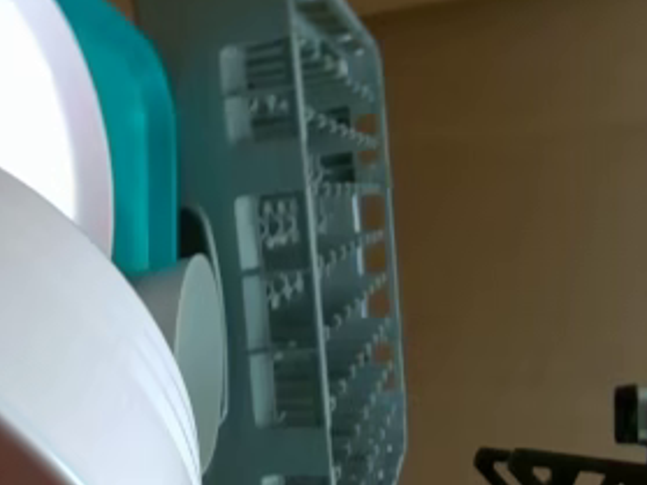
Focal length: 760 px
1. What's the z-distance of point <149, 114> from the camera?
A) 84.0 centimetres B) 48.3 centimetres C) 253.6 centimetres D) 145.9 centimetres
B
2. If I drew a straight line from point <522, 307> to point <165, 156>, how long would it be?
A) 75.3 centimetres B) 30.2 centimetres C) 118.9 centimetres D) 47.7 centimetres
A
3. Work out which of point <165, 156> and point <522, 307> is closer to the camera.
A) point <522, 307> B) point <165, 156>
B
4. Point <497, 425> — depth?
A) 79.2 centimetres B) 111.9 centimetres
B
5. Estimate the true distance between point <636, 33> and point <497, 425>.
A) 57.0 centimetres B) 21.1 centimetres C) 34.6 centimetres D) 93.7 centimetres
A
6. Can you measure point <571, 214> to point <149, 114>?
A) 143.4 centimetres B) 77.8 centimetres
B
7. What's the distance from my viewpoint to point <571, 214>?
A) 111.7 centimetres B) 182.1 centimetres C) 296.9 centimetres
A
8. What depth would a depth sensor at the camera report for point <636, 33>?
A) 112.3 centimetres B) 239.5 centimetres
A
